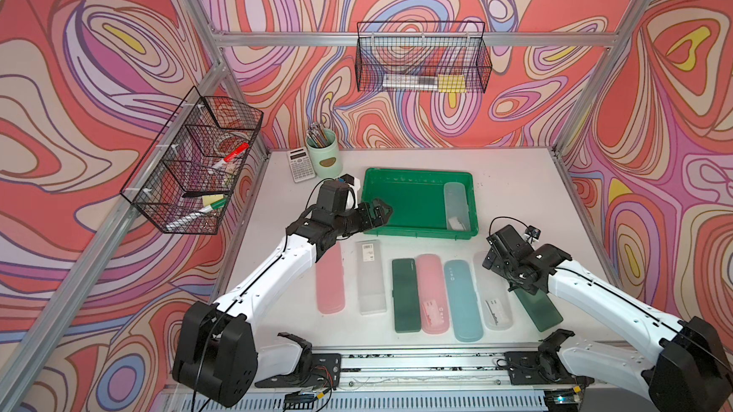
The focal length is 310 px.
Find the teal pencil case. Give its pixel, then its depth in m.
(465, 316), 0.822 m
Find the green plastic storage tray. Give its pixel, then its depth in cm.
(415, 197), 110.2 cm
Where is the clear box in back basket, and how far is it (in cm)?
(392, 81), 83.3 cm
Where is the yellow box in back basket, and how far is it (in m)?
(457, 82), 0.929 m
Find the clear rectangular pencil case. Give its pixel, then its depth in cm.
(370, 264), 91.2 cm
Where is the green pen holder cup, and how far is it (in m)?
(321, 144), 1.067 m
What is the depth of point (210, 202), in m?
0.737
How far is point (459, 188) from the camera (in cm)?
108.8
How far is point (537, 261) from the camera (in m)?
0.585
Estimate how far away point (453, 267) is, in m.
0.912
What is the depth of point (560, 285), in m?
0.543
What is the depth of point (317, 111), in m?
1.132
